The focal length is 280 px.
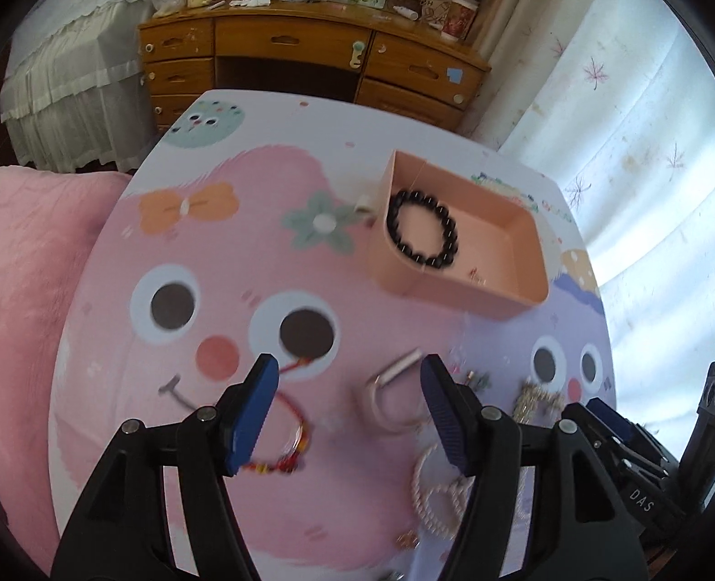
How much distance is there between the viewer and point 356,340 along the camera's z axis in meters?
0.22

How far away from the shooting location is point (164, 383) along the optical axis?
16.5 cm

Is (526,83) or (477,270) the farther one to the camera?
(526,83)

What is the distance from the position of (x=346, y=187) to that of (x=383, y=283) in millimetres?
117

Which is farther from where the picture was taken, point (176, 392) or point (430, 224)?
point (430, 224)

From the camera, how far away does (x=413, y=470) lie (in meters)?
0.18

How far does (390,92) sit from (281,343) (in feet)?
2.71

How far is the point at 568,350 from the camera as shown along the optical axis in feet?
0.87

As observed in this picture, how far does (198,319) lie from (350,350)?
12.1 centimetres

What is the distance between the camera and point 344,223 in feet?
0.85

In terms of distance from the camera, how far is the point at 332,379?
19.9cm

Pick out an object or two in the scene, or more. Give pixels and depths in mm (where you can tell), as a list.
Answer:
- red beaded bracelet (290, 439)
- small ring (477, 277)
- cartoon-printed tabletop (249, 268): 219 mm
- silver bangle (391, 393)
- pearl bracelet (437, 496)
- black bead bracelet (422, 236)

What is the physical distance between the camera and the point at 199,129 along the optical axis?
0.901 ft

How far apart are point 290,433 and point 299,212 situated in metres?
0.19

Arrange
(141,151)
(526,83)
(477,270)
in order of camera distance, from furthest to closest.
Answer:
(141,151) → (526,83) → (477,270)

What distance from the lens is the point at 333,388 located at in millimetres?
196

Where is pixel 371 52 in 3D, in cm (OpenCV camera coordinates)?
(4.4, -67.3, 58.1)

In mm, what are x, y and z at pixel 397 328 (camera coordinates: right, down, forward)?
(33, 31, 228)
